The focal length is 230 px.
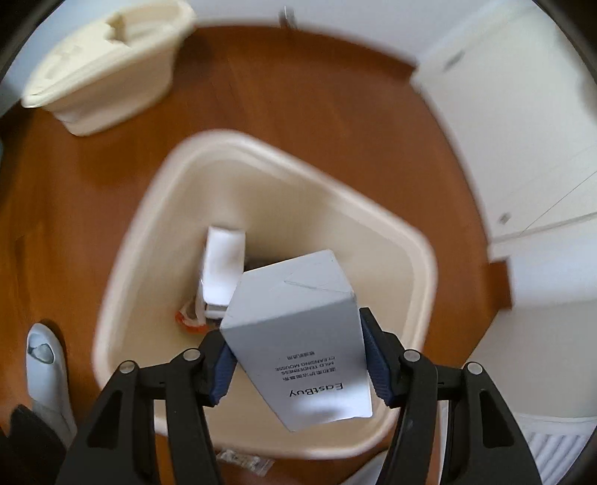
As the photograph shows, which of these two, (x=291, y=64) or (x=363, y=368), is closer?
(x=363, y=368)

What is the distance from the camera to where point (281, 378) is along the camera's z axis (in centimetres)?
9.2

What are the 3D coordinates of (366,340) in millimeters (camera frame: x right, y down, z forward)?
(31, 39, 93)

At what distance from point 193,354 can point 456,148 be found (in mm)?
1261

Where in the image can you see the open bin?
[261,149]

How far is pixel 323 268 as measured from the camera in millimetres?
113

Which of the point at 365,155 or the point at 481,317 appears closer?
the point at 365,155

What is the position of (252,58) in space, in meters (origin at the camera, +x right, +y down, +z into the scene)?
(-0.138, -0.612, 0.515)

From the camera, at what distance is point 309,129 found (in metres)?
0.53

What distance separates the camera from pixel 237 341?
0.09 metres

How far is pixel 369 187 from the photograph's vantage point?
566mm

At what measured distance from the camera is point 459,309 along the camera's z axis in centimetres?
65.6

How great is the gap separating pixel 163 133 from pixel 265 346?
20.39 inches

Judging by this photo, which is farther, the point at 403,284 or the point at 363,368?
the point at 403,284

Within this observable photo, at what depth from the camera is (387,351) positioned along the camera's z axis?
7.9 centimetres

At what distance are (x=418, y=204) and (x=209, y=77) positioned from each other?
723mm

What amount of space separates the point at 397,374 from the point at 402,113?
0.98 meters

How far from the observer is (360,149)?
58.3 centimetres

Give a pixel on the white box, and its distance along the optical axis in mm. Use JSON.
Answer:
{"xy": [299, 347], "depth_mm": 88}
